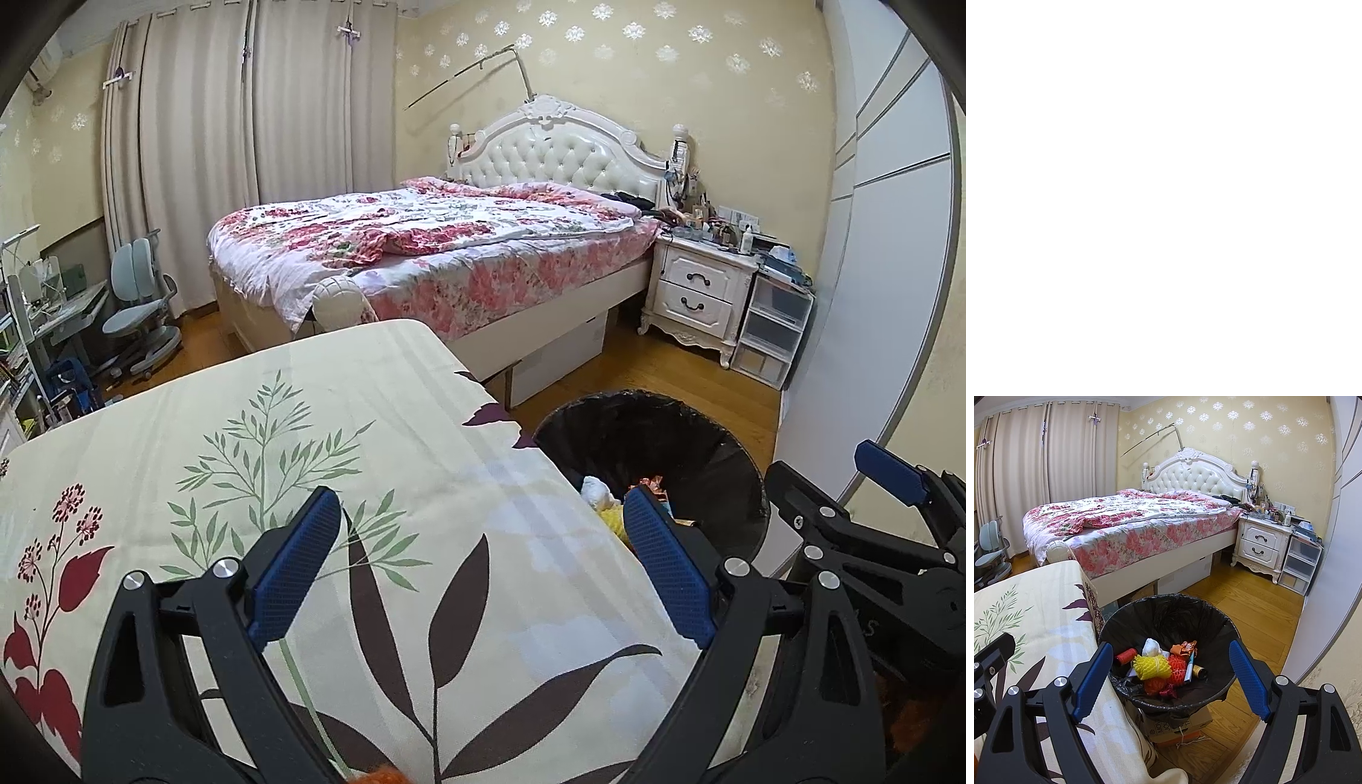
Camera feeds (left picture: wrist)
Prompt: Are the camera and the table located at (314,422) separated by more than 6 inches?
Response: yes

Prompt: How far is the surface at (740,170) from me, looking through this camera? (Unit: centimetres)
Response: 140.5

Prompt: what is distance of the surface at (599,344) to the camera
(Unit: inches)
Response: 64.5

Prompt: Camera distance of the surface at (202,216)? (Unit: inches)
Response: 73.4

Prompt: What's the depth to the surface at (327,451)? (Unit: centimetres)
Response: 25.8

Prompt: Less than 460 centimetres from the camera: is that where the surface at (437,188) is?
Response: yes

